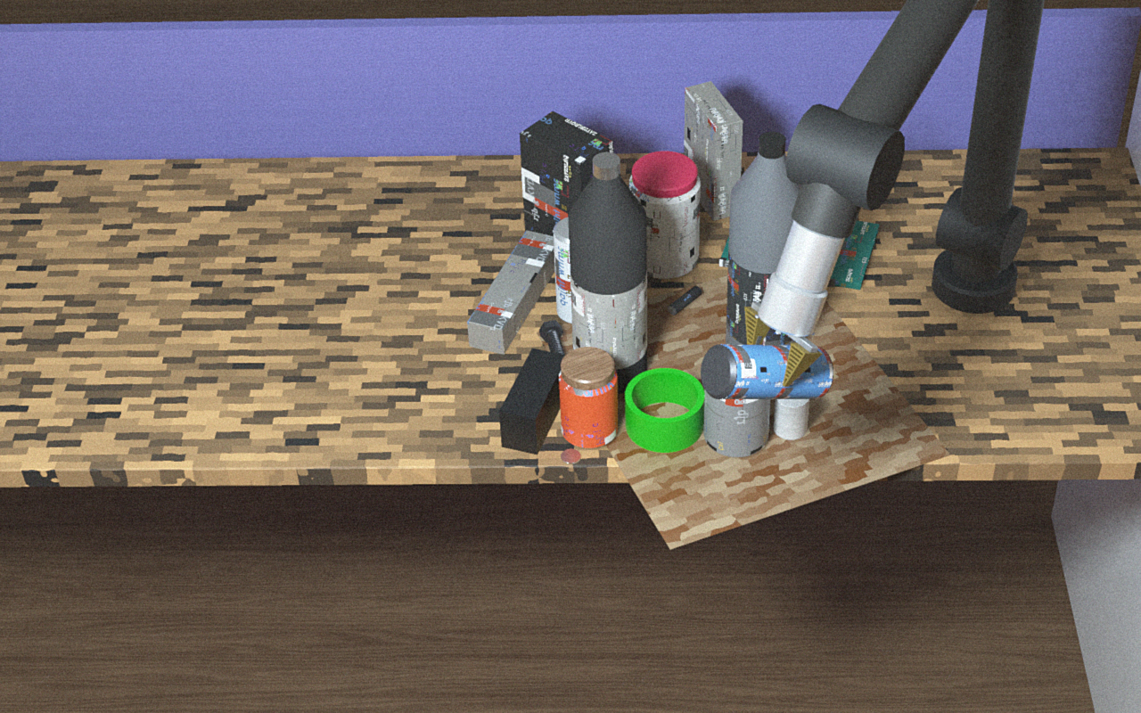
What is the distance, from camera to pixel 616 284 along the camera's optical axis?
86.42 inches

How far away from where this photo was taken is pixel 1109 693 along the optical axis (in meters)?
2.771

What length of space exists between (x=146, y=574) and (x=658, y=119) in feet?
3.630

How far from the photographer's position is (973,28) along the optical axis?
8.704 ft

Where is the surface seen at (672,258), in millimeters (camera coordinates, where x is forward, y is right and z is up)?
(2434, 127, 122)

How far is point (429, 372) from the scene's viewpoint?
2.347m

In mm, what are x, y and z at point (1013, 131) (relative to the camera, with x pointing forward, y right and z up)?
(2240, 508, 258)

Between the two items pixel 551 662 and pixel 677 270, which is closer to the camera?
pixel 677 270

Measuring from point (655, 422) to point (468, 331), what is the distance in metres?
0.290

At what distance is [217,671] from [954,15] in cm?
161.9

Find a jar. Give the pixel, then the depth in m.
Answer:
[588,397], 2.182 m

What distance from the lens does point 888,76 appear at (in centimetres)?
184.2

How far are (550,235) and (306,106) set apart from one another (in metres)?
0.497

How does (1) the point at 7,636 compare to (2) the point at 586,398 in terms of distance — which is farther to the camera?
(1) the point at 7,636

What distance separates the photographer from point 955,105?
2.739m

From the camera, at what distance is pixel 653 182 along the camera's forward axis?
2.376 meters

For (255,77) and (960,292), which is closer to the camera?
(960,292)

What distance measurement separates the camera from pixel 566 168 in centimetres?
240.0
